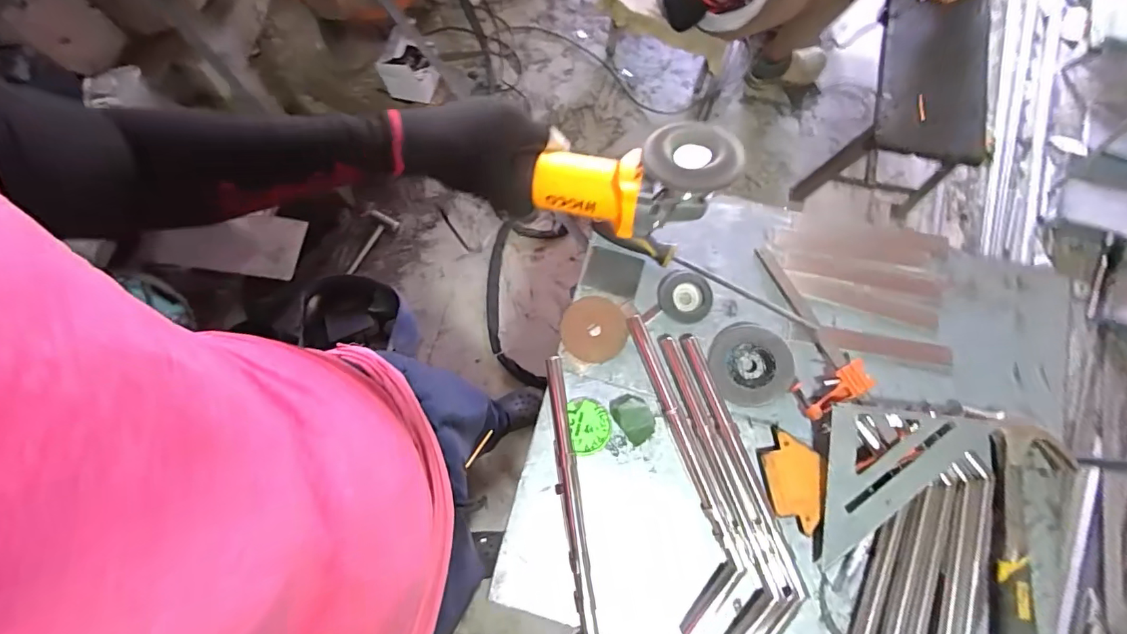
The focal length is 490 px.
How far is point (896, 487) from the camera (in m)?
0.522
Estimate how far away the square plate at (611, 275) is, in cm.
62.9
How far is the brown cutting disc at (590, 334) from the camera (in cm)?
61.0
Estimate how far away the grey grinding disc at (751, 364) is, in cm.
58.7
